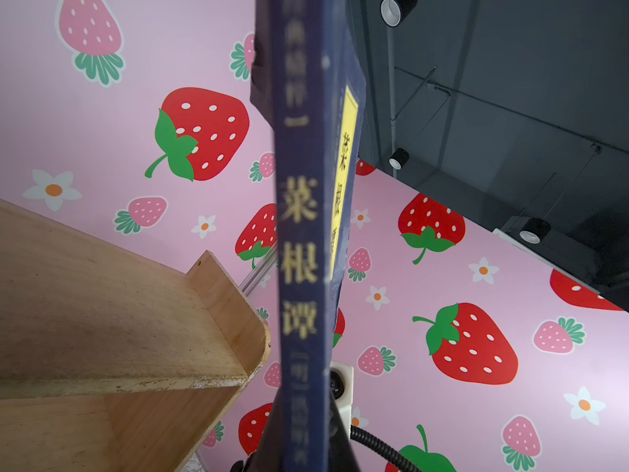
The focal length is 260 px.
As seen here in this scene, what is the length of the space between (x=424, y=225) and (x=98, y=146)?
74.5 centimetres

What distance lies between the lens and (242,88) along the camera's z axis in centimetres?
51.9

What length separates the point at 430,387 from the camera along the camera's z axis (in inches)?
24.70

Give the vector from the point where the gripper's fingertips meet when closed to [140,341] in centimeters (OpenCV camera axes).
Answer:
(-15.3, 3.4, 13.6)

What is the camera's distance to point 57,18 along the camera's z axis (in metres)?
0.31

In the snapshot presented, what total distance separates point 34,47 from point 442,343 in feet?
2.82

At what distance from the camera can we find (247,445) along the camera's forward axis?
713 mm

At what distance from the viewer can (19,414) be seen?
0.30m

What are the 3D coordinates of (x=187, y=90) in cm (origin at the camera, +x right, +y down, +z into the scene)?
(-21.7, -23.0, 44.9)

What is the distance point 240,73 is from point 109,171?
281mm

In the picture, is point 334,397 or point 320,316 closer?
point 320,316

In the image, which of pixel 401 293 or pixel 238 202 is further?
pixel 401 293

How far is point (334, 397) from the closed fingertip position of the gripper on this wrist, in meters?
0.14

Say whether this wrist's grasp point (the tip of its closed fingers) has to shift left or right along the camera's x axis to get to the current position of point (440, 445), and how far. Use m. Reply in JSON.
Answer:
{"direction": "right", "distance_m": 0.289}

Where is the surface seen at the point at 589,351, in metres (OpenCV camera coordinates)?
(0.577, 0.228, 0.567)

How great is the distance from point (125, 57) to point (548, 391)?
3.134 feet

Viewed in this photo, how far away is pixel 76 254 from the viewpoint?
0.842 ft

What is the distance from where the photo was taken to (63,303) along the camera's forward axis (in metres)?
0.20

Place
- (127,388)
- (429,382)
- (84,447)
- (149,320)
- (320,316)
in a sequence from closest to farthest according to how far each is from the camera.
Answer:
(320,316) < (127,388) < (149,320) < (84,447) < (429,382)

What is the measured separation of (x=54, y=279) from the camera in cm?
21.0

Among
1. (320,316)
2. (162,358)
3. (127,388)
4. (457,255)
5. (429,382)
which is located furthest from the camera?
(457,255)

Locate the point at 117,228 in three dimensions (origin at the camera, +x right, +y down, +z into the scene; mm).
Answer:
(-368, -13, 477)

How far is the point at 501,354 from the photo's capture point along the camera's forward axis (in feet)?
2.00

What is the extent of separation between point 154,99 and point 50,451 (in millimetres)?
468

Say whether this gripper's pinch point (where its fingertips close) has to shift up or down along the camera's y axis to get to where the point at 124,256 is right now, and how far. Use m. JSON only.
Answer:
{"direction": "up", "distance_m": 0.031}

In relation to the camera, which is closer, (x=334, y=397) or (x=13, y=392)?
(x=13, y=392)

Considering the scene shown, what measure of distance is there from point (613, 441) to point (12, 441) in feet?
3.17
